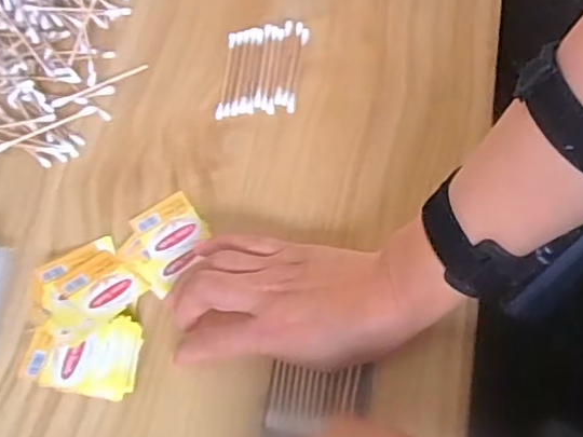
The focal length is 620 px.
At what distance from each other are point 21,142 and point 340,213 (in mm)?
227

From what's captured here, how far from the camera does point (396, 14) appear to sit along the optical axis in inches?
18.08

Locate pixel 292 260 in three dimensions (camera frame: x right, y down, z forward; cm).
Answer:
(0.2, 2.5, 36.4)

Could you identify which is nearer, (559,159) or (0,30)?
(559,159)

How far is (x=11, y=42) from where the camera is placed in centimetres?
50.5

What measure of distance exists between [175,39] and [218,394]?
0.265 metres

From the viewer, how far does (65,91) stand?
48.5 cm

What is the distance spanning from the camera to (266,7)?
1.590ft

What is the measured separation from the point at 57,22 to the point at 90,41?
29mm

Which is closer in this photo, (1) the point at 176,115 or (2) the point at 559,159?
(2) the point at 559,159

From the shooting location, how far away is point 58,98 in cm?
48.0

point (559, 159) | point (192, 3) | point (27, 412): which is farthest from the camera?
point (192, 3)

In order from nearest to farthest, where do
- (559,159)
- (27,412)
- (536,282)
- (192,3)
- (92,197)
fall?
1. (559,159)
2. (536,282)
3. (27,412)
4. (92,197)
5. (192,3)

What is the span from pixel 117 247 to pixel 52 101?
0.126m

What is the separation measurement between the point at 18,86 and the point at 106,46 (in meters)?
0.066

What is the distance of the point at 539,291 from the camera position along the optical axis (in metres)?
0.314

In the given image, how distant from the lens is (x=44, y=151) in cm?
46.3

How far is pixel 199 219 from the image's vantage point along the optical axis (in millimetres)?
422

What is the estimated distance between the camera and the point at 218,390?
1.250ft

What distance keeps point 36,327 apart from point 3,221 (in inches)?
3.73

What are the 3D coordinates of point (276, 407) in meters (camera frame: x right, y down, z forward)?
(-0.007, 0.109, 0.355)

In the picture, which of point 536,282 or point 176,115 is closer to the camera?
point 536,282

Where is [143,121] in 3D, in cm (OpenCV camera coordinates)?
(-10.1, -6.8, 46.5)
